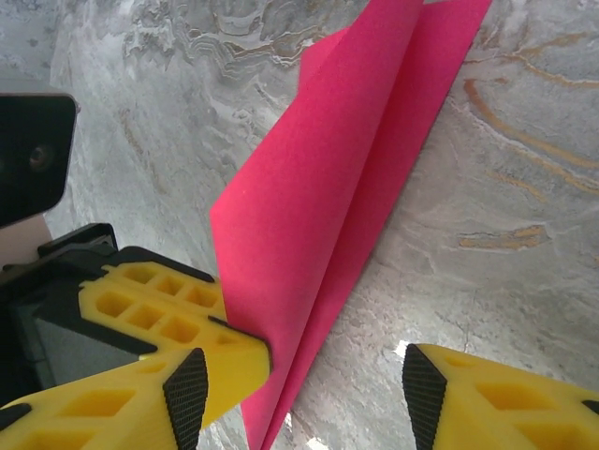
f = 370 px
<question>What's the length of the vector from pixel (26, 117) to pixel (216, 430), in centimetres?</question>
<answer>~18.8cm</answer>
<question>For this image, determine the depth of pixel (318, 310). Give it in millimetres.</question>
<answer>Its depth is about 144mm.</answer>
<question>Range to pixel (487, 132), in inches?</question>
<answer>That's 4.3in.</answer>
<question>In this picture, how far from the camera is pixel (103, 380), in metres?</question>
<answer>Approximately 0.073m.</answer>
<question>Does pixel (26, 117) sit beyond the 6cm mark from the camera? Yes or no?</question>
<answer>yes</answer>
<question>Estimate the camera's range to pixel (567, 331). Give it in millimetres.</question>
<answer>Around 95mm.</answer>
